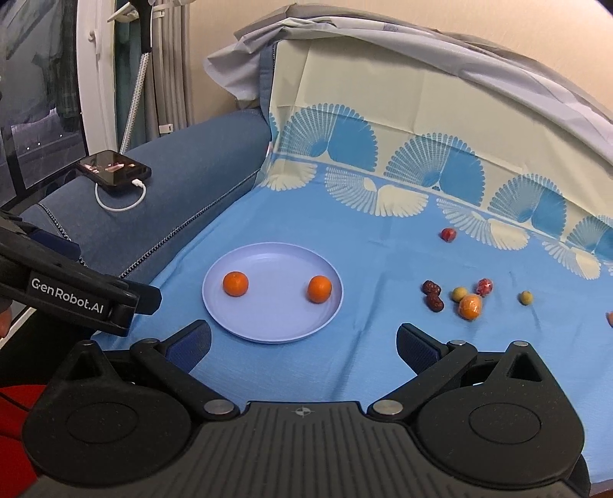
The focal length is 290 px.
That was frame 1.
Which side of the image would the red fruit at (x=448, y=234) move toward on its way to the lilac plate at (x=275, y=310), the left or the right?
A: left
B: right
A: left
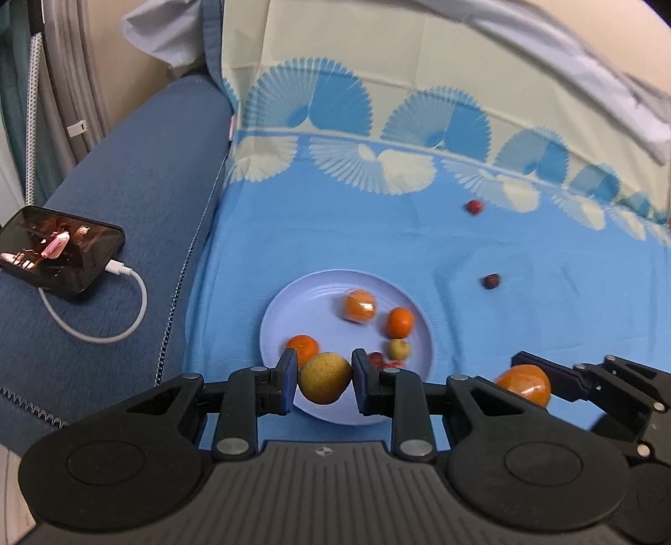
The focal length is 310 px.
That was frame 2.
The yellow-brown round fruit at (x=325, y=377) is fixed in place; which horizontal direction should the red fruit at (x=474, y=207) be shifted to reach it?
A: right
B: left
B: left
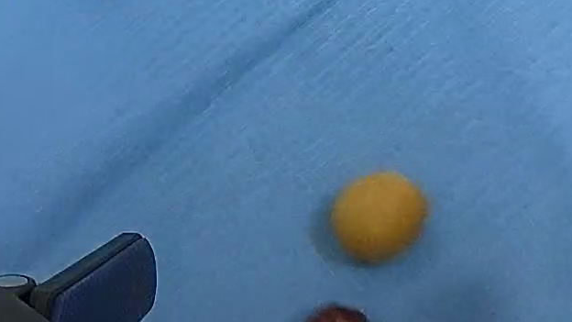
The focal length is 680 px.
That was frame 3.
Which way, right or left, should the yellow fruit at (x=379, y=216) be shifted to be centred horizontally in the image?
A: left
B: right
A: left
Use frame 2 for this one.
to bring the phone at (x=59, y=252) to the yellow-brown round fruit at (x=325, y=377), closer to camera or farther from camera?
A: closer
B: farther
A: closer
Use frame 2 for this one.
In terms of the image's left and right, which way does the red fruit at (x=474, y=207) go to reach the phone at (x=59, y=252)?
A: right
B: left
B: left
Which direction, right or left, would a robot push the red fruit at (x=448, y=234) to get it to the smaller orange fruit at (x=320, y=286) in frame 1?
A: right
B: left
B: left
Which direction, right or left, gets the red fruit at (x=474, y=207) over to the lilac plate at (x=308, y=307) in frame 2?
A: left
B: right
A: left
